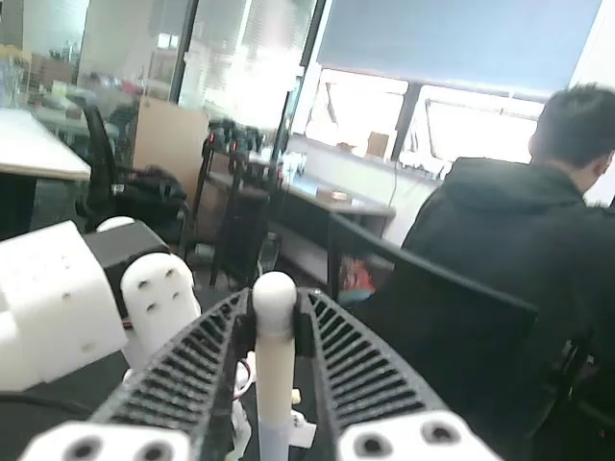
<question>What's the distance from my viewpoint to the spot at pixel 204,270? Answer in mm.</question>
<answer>Around 2659 mm.</answer>
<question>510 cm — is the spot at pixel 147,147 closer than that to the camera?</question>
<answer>yep</answer>
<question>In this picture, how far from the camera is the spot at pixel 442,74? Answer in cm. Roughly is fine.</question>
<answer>The camera is 270 cm from the spot at pixel 442,74.</answer>
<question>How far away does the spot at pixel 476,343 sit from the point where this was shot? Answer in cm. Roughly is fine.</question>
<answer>Somewhere near 84 cm.</answer>
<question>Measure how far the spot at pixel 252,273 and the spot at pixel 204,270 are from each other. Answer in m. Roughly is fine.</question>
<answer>It's about 0.33 m.</answer>
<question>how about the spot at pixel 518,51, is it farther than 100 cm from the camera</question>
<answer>yep</answer>
